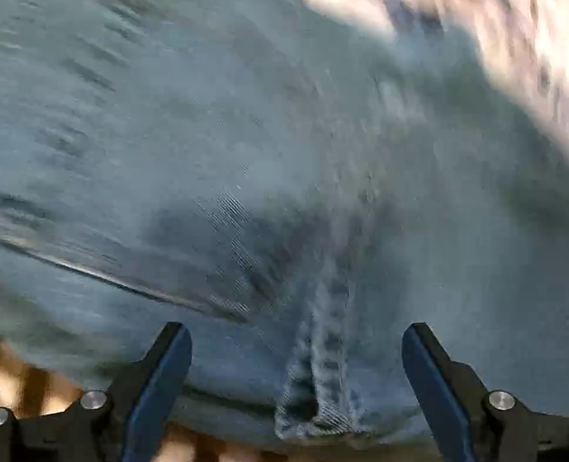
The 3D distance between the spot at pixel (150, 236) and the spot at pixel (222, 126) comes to 5.7 centimeters.
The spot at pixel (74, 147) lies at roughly 13.4 centimeters from the camera.
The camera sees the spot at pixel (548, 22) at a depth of 27.8 centimeters.
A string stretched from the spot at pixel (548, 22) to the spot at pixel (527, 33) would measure 7.3 centimeters.
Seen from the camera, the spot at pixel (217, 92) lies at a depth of 15.6 centimeters.
